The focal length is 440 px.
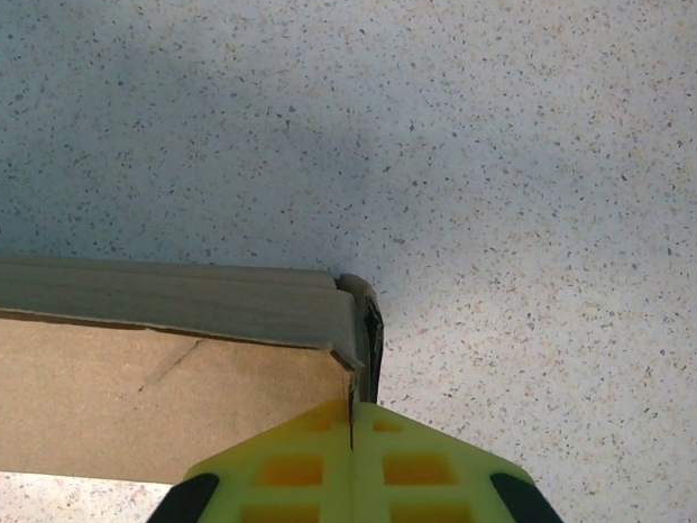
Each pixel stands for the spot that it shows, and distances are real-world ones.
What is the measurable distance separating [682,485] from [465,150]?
0.850 ft

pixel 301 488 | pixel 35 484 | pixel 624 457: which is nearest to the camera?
pixel 301 488

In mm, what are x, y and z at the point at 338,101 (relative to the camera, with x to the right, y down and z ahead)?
(-7, -103, 283)

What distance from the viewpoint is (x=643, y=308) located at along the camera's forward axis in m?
0.29

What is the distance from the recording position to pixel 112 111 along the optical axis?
0.903 feet

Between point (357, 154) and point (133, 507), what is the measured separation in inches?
10.20

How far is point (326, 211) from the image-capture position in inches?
11.00

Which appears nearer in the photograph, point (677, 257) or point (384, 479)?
point (384, 479)

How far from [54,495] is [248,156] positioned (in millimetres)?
238

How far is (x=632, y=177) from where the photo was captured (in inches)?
11.48

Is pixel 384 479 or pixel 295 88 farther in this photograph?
pixel 295 88

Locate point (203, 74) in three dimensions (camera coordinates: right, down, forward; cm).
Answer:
(-9.3, -12.0, 27.9)

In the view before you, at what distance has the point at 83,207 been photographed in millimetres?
271

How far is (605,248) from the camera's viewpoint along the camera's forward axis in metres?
0.29

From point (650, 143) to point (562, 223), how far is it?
0.08 metres

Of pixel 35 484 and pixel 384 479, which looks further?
pixel 35 484

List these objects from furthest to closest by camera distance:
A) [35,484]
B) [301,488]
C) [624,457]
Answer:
1. [624,457]
2. [35,484]
3. [301,488]

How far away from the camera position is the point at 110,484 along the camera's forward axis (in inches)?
10.39

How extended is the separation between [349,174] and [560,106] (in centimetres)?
14.9

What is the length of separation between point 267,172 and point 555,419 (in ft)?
0.80

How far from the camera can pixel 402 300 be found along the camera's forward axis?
27.9 centimetres

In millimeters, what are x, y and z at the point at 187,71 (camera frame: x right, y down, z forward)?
(-103, -122, 279)

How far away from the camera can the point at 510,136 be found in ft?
0.95
